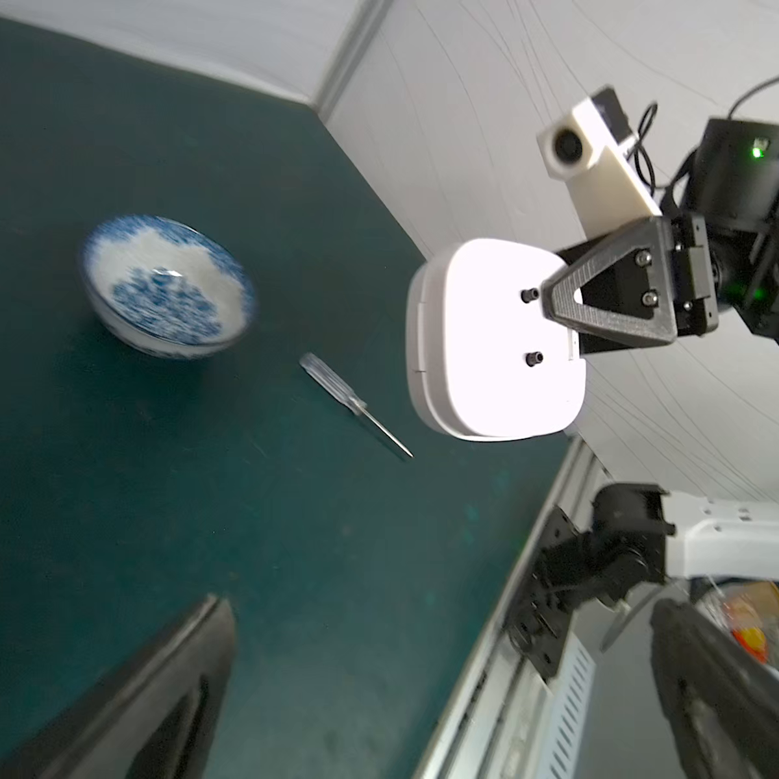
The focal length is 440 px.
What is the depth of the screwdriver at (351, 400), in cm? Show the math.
Real size ≈ 14.5 cm
Edge pixels: (303, 356), (412, 456)
Apparent size = √((412 - 303)² + (456 - 356)²) = 148 px
Distance from the camera = focal length × real size / apparent size = 440 × 14.5 / 148 = 43.1 cm
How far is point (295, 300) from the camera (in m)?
0.471
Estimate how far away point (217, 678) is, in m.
0.090
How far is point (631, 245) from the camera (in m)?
0.226
